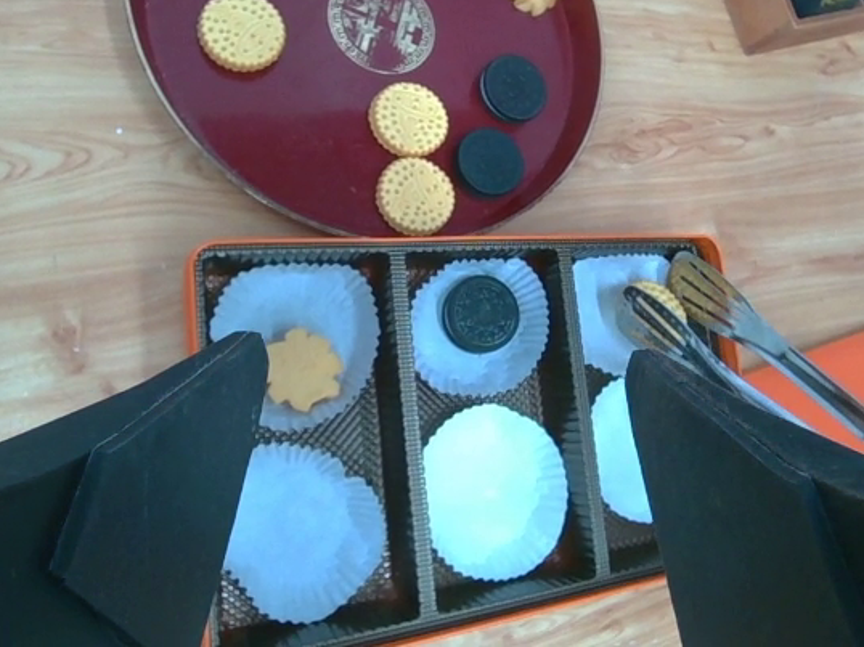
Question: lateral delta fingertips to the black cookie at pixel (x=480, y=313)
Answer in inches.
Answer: right 0.7in

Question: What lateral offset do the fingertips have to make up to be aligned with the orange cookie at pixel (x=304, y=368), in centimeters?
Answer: left 7.7cm

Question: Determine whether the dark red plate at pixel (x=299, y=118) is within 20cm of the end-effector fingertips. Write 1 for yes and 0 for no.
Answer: 0

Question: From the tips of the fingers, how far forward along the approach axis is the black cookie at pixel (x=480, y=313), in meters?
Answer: about 0.164m

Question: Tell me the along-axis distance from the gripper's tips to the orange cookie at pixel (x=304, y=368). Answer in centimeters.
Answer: about 11.4cm

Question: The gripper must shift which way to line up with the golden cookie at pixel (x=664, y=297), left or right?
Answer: right

